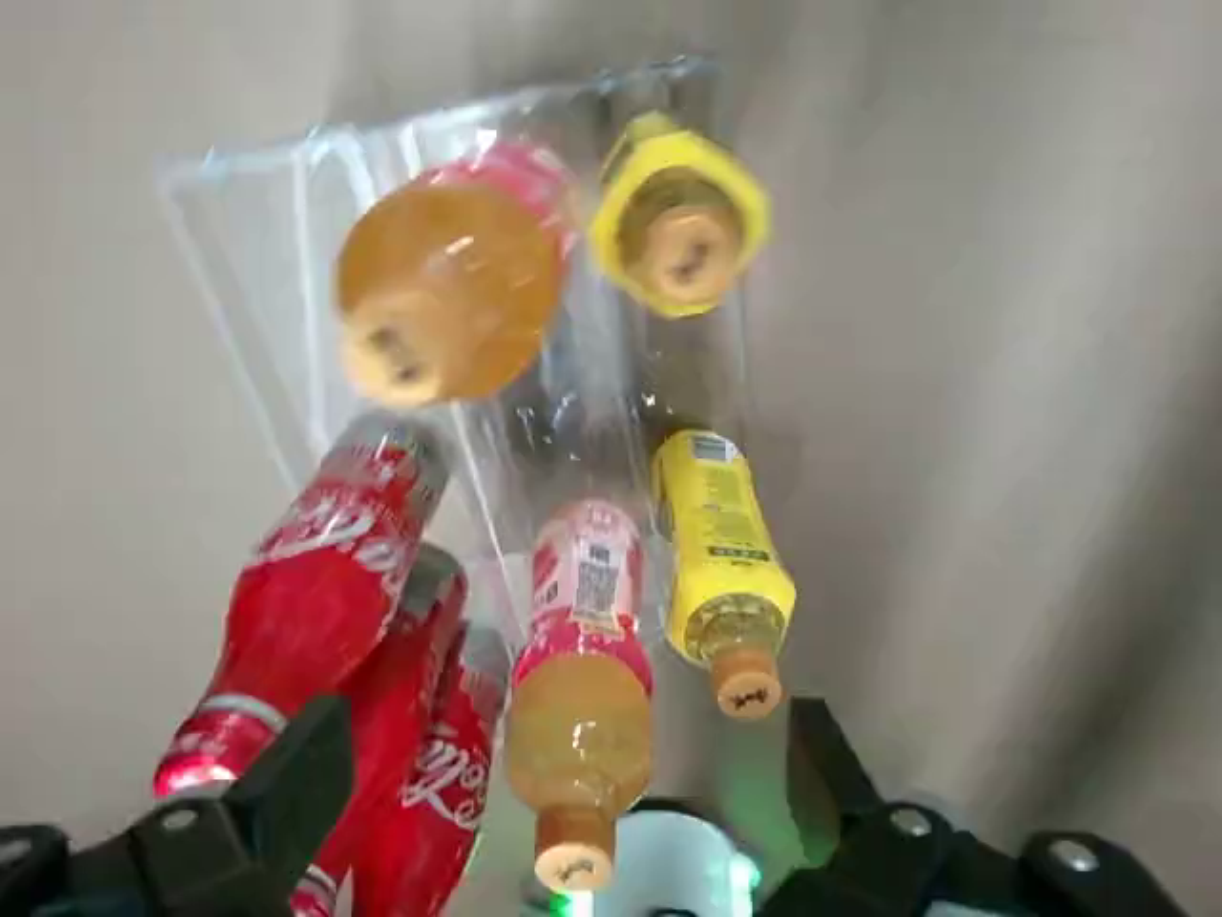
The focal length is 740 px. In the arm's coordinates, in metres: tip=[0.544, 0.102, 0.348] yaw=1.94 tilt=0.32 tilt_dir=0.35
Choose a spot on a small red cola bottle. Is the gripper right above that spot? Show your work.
Small red cola bottle: at (316, 593)
Spot straight below the gripper: (612, 310)
Offset right in the image ≈ -0.092 m
Offset up in the image ≈ -0.028 m
Image right, in the arm's axes = (cos(yaw), sin(yaw)) = (cos(1.94), sin(1.94)) = (-0.361, 0.933)
Image up, in the arm's axes = (-sin(yaw), cos(yaw)) = (-0.933, -0.361)
Move = offset right × image right + offset up × image up = -0.092 × (-0.361, 0.933) + (-0.028) × (-0.933, -0.361) = (0.059, -0.076) m
Goal = tip + move = (0.544, 0.102) + (0.059, -0.076) = (0.603, 0.026) m
Distance to move = √(0.059² + (-0.076)²) = 0.096 m
Lined up (within 0.02 m)? 0.096 ≥ 0.02, so no
